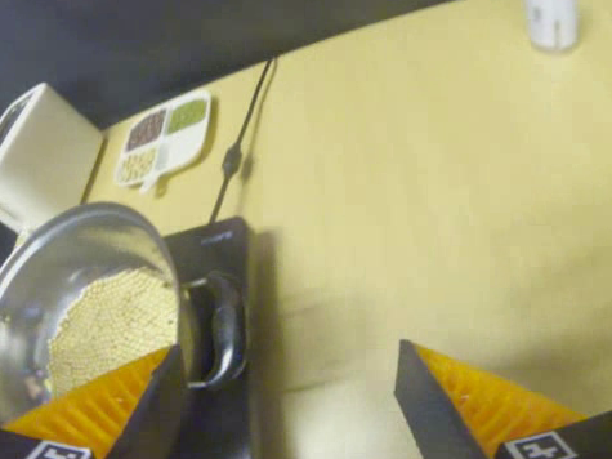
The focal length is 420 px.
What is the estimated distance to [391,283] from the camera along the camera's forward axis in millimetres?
329

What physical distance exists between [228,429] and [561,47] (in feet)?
1.688

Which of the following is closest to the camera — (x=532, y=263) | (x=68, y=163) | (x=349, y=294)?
(x=532, y=263)

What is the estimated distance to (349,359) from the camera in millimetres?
309

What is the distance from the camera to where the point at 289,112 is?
1.651ft

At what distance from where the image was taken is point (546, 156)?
32.4 centimetres

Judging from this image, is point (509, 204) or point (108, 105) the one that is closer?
point (509, 204)

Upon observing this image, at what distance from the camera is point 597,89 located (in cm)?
32.9

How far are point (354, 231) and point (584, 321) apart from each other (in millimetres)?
216

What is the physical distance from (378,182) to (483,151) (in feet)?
0.353

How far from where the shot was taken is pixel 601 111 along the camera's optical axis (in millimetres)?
317

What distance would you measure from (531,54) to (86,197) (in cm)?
67.4

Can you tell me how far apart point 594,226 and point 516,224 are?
69 mm

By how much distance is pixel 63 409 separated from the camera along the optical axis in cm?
9.8

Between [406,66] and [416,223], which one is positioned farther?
[406,66]

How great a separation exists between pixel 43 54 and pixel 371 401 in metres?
0.662

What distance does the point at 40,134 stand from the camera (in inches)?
20.68

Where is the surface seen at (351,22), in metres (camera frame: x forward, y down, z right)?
(0.509, -0.324, 0.067)

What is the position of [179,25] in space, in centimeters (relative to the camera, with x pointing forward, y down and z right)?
(48.0, -31.2, -17.1)

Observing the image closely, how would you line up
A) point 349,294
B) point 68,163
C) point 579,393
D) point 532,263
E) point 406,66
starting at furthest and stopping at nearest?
point 68,163
point 406,66
point 349,294
point 532,263
point 579,393

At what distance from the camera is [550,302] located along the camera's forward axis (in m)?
0.263

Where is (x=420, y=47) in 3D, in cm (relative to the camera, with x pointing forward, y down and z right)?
(47.2, -26.2, 15.2)

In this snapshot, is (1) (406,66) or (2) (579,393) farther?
(1) (406,66)
